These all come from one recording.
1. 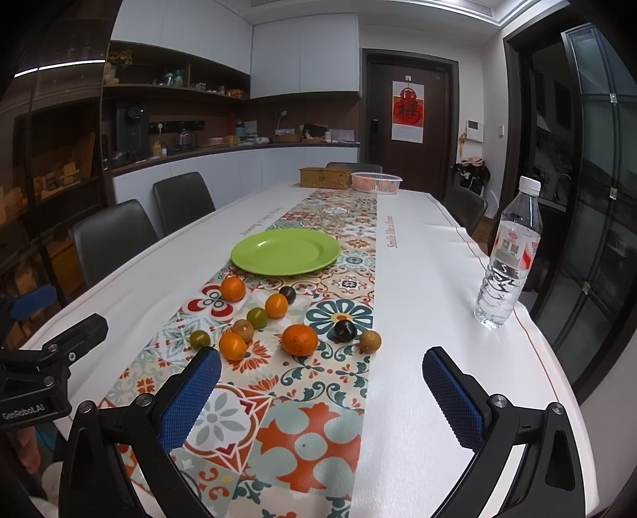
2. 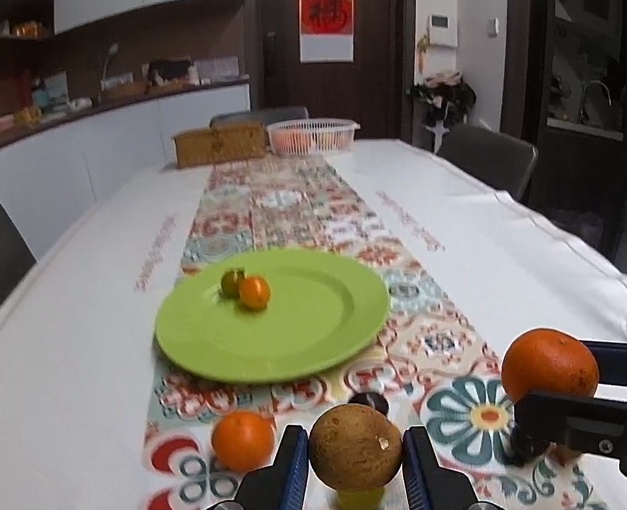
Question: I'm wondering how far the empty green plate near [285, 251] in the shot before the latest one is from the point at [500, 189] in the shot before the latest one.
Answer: 1.95 meters

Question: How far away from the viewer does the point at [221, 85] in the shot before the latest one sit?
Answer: 1.65 meters

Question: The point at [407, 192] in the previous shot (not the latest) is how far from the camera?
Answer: 1.17 meters

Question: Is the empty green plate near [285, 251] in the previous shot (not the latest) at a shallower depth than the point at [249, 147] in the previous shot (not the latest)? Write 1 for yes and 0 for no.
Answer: 1

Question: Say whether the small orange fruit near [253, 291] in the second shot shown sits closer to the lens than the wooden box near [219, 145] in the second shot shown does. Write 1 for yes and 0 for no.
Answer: 1

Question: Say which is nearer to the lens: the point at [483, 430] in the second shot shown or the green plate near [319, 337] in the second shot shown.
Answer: the point at [483, 430] in the second shot shown

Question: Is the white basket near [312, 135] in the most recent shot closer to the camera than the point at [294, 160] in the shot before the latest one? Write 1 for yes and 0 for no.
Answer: 1

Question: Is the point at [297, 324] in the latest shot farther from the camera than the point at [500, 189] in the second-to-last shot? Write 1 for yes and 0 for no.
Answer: 0

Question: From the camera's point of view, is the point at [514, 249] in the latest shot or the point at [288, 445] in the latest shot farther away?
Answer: the point at [514, 249] in the latest shot

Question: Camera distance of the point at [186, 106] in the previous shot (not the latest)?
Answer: 1.39 meters

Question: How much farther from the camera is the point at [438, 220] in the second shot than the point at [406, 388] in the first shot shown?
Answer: 0.36 meters

